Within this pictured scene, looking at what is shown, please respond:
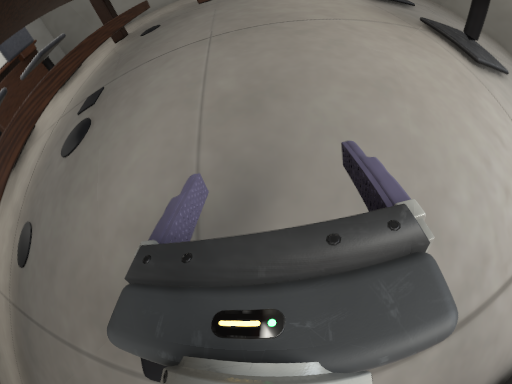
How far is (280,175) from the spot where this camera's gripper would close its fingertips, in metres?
0.15

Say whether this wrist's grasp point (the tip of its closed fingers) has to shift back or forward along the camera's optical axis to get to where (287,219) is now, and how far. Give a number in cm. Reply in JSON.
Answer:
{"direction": "forward", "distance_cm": 11.4}

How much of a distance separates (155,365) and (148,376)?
0.02 m

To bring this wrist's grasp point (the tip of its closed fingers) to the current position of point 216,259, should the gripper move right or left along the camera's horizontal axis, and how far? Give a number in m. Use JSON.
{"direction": "left", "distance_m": 0.024}

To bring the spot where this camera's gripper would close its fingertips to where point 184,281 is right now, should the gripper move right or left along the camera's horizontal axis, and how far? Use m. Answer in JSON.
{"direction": "left", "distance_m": 0.034}

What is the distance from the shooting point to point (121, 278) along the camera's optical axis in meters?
0.27

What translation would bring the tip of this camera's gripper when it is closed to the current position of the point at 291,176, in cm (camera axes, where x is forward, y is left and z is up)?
(14.0, -4.1, 0.4)

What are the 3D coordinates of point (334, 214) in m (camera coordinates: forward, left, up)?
(0.255, -0.105, -0.030)

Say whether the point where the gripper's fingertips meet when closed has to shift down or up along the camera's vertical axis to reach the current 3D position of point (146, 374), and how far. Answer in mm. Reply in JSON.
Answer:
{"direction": "down", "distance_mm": 213}

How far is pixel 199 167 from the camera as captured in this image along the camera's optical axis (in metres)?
0.33

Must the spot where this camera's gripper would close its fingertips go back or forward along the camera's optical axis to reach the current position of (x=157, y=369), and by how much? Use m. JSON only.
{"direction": "back", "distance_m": 0.019}

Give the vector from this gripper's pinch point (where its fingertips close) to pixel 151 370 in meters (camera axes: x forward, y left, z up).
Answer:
(-0.020, 0.120, -0.204)

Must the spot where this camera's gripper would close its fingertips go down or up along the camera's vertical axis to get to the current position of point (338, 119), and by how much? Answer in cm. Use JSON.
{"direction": "up", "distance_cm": 11.1}

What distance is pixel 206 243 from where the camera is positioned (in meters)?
0.07

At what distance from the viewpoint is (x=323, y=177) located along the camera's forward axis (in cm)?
28.2

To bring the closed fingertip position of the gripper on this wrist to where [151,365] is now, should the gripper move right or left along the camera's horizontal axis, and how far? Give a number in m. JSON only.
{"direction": "left", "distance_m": 0.119}

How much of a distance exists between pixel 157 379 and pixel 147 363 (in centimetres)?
2.1

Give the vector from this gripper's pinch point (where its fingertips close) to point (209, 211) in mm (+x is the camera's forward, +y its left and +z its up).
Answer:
(139, 79, -47)

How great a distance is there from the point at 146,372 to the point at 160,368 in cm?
2.4

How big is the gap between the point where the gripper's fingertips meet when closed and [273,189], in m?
0.14
